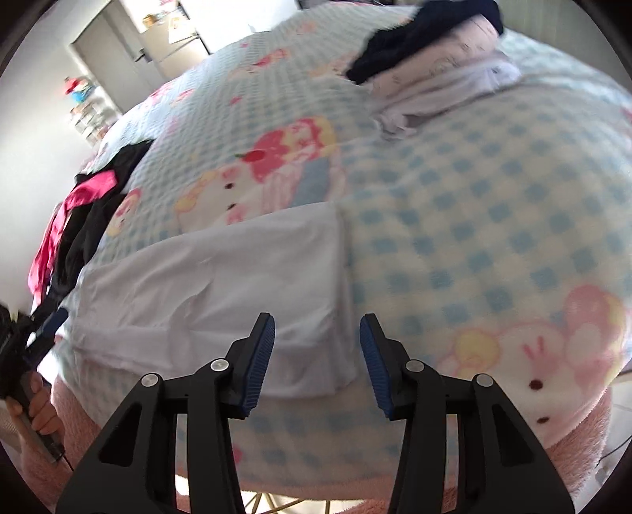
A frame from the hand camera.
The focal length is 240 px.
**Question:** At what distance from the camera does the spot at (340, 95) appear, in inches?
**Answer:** About 12.6 inches.

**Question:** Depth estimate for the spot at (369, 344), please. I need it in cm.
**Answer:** About 9.7 centimetres.

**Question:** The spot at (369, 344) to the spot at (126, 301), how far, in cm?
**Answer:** About 25.6 centimetres.

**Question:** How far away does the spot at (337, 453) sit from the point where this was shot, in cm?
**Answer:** About 11.7 centimetres.

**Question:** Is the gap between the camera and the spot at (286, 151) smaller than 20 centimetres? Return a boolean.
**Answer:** False

